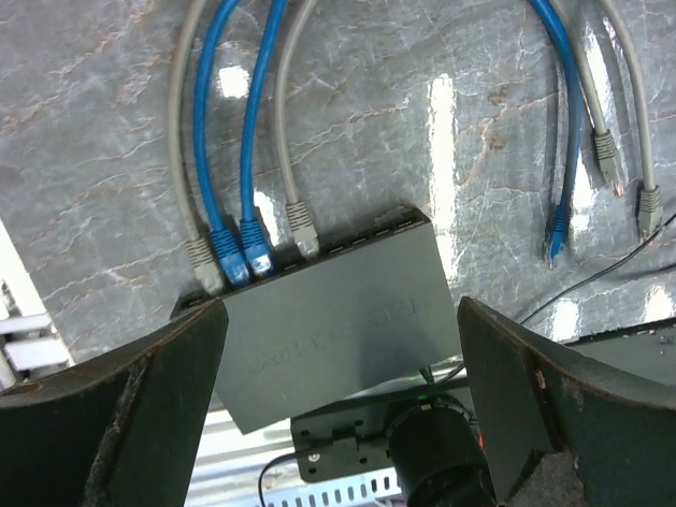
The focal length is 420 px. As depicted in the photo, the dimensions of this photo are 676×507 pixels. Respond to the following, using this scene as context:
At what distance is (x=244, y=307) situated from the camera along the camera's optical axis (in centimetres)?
24.3

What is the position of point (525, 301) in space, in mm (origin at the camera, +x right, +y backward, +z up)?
(135, -299, -34)

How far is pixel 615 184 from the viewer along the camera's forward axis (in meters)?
0.269

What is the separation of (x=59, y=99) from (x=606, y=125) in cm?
30.8

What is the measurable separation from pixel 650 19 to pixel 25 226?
36.7 centimetres

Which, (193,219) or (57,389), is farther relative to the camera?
(193,219)

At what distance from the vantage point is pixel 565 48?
0.742 ft

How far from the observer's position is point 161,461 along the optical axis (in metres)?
0.098

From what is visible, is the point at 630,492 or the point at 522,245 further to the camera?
the point at 522,245

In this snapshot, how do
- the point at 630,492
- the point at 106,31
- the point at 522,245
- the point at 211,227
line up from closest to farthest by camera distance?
the point at 630,492 → the point at 106,31 → the point at 211,227 → the point at 522,245

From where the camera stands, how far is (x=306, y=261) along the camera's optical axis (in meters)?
0.246

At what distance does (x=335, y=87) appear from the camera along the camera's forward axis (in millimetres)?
226

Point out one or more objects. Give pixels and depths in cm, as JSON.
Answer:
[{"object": "switch port", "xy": [342, 246], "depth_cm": 25.3}]

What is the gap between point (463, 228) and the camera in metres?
0.269

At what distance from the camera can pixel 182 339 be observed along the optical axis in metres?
0.109

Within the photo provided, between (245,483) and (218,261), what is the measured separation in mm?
198

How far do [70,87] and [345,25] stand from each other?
14.1 cm

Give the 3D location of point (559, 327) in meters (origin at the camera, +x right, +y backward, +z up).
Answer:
(0.168, -0.314, -0.056)
